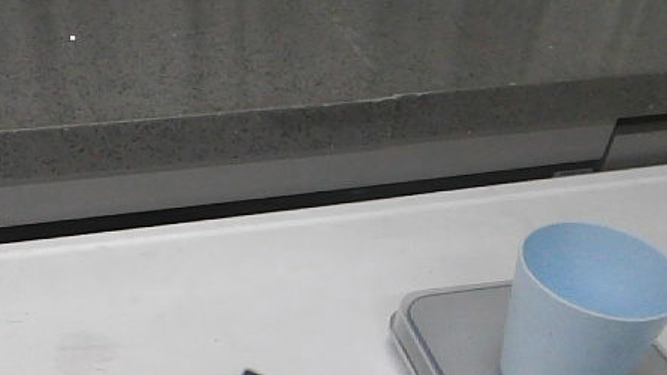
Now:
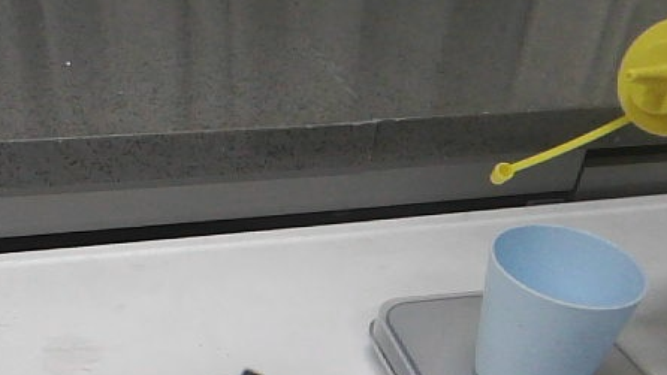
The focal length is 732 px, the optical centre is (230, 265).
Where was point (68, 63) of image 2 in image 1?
[72, 37]
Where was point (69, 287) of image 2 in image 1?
[81, 279]
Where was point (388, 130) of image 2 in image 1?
[408, 106]
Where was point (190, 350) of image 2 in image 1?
[206, 346]
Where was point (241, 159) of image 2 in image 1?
[255, 140]
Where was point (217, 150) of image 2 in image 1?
[230, 132]
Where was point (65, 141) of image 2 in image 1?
[71, 128]
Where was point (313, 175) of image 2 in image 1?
[330, 154]
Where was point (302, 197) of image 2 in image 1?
[319, 176]
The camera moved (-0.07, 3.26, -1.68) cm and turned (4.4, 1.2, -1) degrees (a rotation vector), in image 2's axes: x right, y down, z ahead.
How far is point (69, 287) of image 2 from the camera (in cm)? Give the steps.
Same point in image 1: (81, 279)
Lens distortion: small
Without the rotation = (81, 279) rotated by (-4.4, -1.2, 1) degrees = (64, 333)
Parallax in y = 333 - 287 = 46 px
Pixels from centre = 333 - 265 = 68 px
Depth = (focal length * move down - pixels from centre * move ahead) / parallax = (732 * 3.26 - 68 * (-1.68)) / 46 = (2386.32 - (-114.24)) / 46 = 2500.56 / 46 = 54.4 cm
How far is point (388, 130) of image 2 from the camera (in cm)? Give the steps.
Same point in image 1: (408, 106)
Lens distortion: small
Without the rotation = (408, 106) rotated by (-4.4, -1.2, 1) degrees = (392, 168)
Parallax in y = 168 - 130 = 38 px
Pixels from centre = 168 - 265 = -97 px
Depth = (focal length * move down - pixels from centre * move ahead) / parallax = (732 * 3.26 - (-97) * (-1.68)) / 38 = (2386.32 - 162.96) / 38 = 2223.36 / 38 = 58.5 cm
